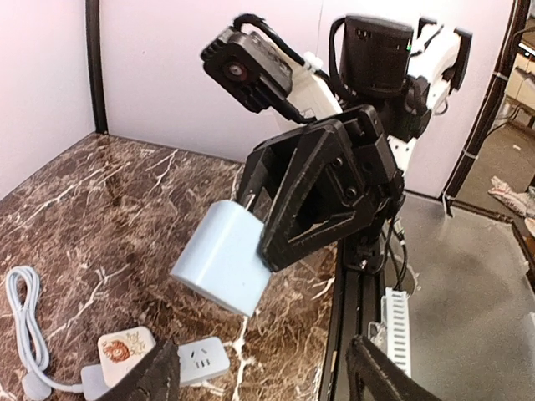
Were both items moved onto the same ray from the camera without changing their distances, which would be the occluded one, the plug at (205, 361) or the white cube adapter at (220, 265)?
the plug

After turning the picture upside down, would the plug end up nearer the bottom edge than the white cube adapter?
no

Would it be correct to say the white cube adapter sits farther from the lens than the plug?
no

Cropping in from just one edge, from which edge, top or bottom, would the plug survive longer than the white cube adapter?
top

